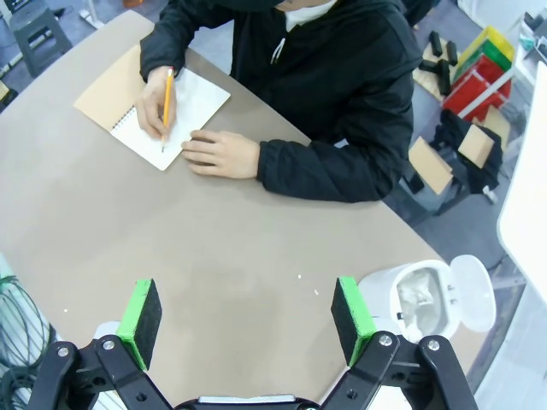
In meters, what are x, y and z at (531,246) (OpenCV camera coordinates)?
(0.705, 0.095, 0.639)

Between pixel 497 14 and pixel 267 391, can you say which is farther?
pixel 497 14

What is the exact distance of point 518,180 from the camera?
0.693 meters

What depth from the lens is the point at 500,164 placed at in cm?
121.1

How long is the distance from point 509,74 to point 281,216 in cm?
160.7

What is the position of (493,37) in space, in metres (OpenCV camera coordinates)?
(1.712, -1.364, 1.700)

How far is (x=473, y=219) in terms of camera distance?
5.462 feet

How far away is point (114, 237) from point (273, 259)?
28.2 centimetres

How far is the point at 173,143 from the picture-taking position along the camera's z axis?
1.798 ft

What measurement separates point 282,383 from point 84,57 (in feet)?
2.657

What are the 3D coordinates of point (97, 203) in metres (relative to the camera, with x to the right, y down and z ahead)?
(-0.320, -0.015, 0.499)

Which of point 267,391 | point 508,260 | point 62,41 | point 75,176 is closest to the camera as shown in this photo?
point 267,391

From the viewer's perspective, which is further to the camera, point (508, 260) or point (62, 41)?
point (508, 260)

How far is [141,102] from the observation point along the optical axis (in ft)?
1.645

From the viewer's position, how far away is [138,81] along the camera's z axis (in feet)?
1.881

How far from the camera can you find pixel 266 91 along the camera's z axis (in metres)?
0.627

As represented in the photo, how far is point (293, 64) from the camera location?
1.760ft

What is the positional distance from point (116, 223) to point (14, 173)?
0.281 metres

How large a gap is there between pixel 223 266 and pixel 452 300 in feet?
1.238

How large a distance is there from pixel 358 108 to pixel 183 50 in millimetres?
374

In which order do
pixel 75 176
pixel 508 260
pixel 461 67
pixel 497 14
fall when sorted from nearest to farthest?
pixel 75 176
pixel 508 260
pixel 461 67
pixel 497 14

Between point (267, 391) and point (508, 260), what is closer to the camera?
point (267, 391)

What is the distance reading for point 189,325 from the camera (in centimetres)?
47.3
